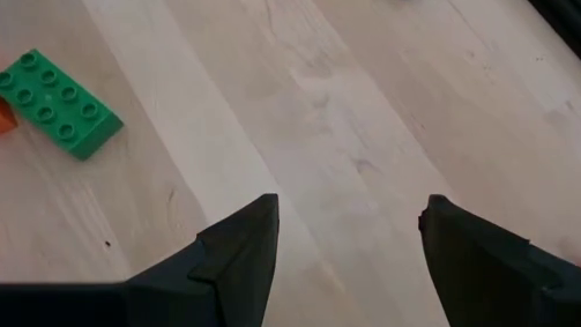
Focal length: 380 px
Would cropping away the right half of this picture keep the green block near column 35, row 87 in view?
yes
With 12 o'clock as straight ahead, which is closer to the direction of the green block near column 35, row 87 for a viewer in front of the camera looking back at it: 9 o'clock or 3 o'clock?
3 o'clock
